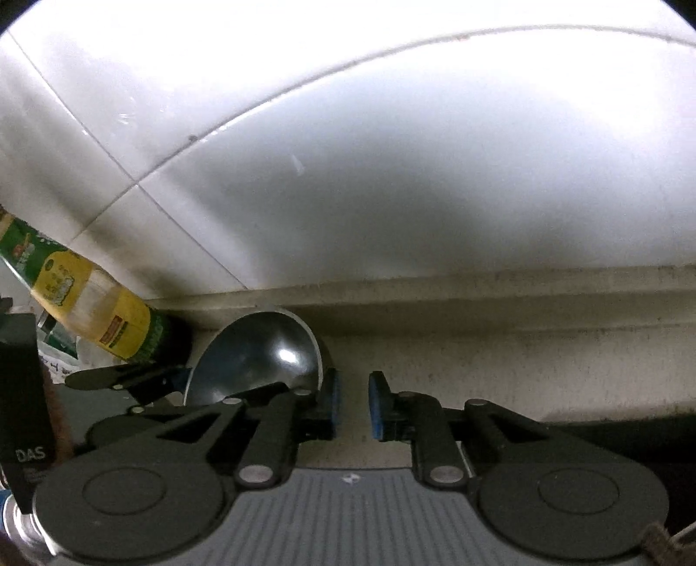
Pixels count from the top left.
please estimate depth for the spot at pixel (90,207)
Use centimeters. About 19.6cm.
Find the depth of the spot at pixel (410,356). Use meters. About 0.208m.
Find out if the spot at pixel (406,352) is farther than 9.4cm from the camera Yes.
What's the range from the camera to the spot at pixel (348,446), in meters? About 0.192m.
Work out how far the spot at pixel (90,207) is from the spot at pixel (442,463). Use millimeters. About 291mm.
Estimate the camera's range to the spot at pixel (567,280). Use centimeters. About 14.1cm.
